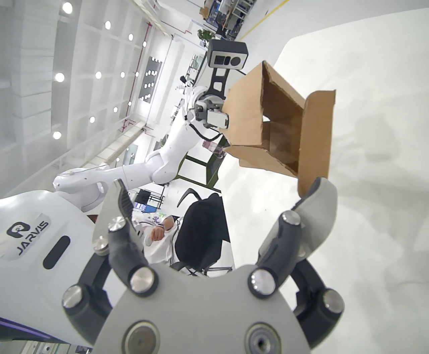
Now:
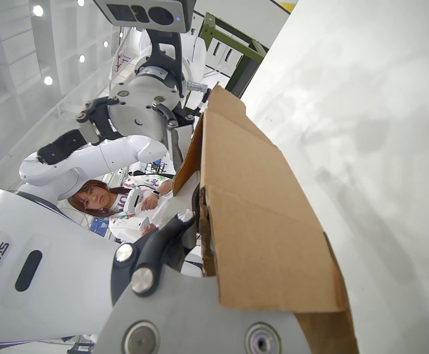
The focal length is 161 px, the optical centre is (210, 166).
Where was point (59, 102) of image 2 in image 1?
[62, 155]
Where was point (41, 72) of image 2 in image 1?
[52, 127]
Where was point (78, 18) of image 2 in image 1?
[94, 88]
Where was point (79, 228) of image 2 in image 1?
hidden
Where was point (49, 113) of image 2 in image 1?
[50, 164]
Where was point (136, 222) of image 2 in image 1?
hidden
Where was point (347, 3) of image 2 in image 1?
[293, 72]
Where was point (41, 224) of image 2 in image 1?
[73, 217]
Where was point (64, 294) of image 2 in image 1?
hidden
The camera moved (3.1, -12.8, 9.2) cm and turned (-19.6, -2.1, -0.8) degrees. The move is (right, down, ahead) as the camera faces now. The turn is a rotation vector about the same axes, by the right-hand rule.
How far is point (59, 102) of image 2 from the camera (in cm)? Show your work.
Match in image 1: (62, 155)
Lens distortion: too large to triangulate
Estimated depth ≈ 403.2 cm
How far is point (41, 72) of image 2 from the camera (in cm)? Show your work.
Match in image 1: (52, 127)
Lens distortion: too large to triangulate
Estimated depth ≈ 331.6 cm
